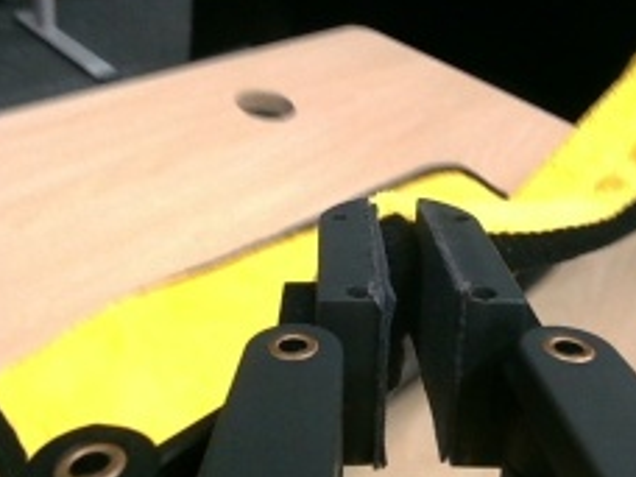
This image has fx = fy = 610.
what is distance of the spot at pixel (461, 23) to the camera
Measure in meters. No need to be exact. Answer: 1.14 m
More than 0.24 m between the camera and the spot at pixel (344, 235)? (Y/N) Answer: N
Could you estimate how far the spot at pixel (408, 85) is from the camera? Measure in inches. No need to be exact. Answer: 23 in
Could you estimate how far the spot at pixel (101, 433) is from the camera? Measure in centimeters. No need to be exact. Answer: 6 cm
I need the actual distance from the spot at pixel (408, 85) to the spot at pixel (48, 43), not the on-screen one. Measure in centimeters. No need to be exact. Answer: 187 cm
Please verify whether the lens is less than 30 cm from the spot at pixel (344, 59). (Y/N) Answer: N
